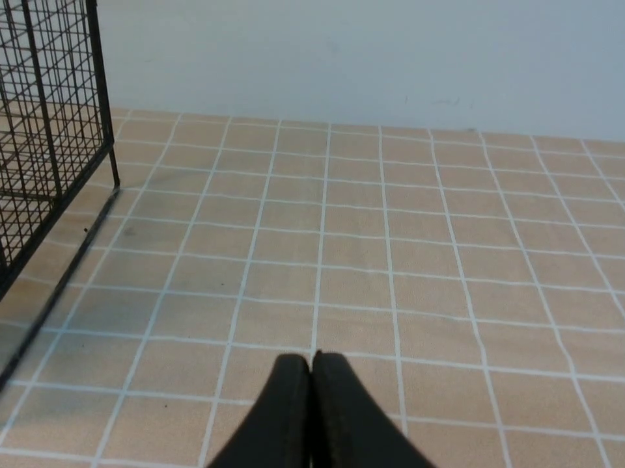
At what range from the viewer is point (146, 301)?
0.37 meters

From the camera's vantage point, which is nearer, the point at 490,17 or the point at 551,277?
the point at 551,277

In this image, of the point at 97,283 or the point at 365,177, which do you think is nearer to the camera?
the point at 97,283

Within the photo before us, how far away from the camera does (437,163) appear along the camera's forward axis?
546 millimetres

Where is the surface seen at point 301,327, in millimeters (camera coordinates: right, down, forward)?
(-7, 58, 365)

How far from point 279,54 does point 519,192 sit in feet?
0.82

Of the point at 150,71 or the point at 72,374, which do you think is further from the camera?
the point at 150,71

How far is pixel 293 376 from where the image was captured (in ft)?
0.34

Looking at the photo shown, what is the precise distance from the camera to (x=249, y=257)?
1.354 feet

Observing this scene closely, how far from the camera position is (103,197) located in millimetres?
456

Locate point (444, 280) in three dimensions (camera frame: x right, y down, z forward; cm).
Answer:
(9.1, 3.2, 41.4)

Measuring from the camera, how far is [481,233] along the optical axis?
1.521ft

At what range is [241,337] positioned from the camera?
354 mm

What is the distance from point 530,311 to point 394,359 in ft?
0.35

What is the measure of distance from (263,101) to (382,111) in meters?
0.12

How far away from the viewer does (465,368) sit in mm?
352

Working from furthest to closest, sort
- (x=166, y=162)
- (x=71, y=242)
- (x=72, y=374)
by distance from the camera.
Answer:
1. (x=166, y=162)
2. (x=71, y=242)
3. (x=72, y=374)

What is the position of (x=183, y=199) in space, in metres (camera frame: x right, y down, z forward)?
(-0.102, -0.028, 0.465)

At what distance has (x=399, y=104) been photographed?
0.59 metres

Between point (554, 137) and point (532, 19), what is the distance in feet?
0.42

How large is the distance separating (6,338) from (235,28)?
0.34 metres

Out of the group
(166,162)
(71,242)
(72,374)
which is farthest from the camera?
(166,162)

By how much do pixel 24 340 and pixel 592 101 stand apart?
533mm
